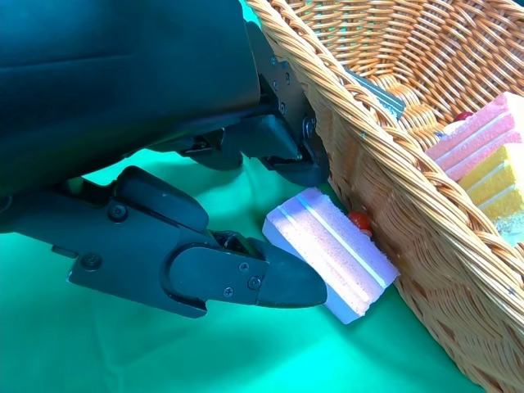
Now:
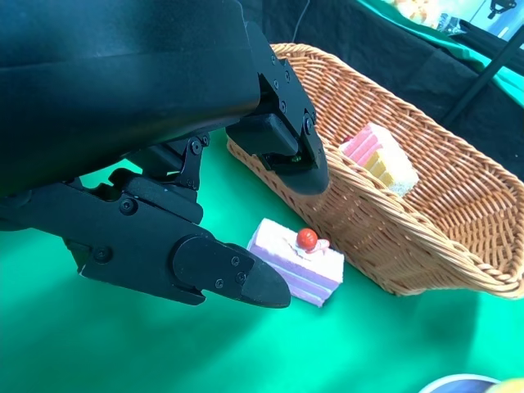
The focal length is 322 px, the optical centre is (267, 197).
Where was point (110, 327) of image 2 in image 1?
[46, 333]
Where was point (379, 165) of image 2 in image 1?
[503, 173]
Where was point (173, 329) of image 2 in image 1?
[119, 356]
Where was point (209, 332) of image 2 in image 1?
[163, 371]
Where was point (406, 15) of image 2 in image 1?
out of view
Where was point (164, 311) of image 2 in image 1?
[118, 327]
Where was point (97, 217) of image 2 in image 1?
on the gripper
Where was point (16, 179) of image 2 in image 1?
on the gripper
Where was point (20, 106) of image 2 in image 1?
on the gripper
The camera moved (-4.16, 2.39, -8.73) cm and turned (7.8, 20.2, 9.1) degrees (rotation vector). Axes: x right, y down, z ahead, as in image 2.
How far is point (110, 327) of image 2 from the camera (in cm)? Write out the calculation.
In image 1: (46, 333)
Lens distortion: small
Without the rotation = (46, 333) rotated by (-7.8, -20.2, -9.1) degrees = (-180, 529)
Parallax in x = -180 - 110 = -290 px
Pixels from centre = -180 - 267 = -447 px
Depth = (focal length * move right - pixels from centre * move ahead) / parallax = (322 * (-4.16) - (-447) * (-8.73)) / (-290) = (-1339.52 - 3902.31) / (-290) = -5241.83 / (-290) = 18.1 cm
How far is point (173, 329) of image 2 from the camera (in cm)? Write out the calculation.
In image 1: (119, 356)
Lens distortion: small
Without the rotation = (119, 356) rotated by (-7.8, -20.2, -9.1) degrees = (-35, 514)
Parallax in x = -35 - 173 = -208 px
Pixels from centre = -35 - 267 = -302 px
Depth = (focal length * move right - pixels from centre * move ahead) / parallax = (322 * (-4.16) - (-302) * (-8.73)) / (-208) = (-1339.52 - 2636.46) / (-208) = -3975.98 / (-208) = 19.1 cm
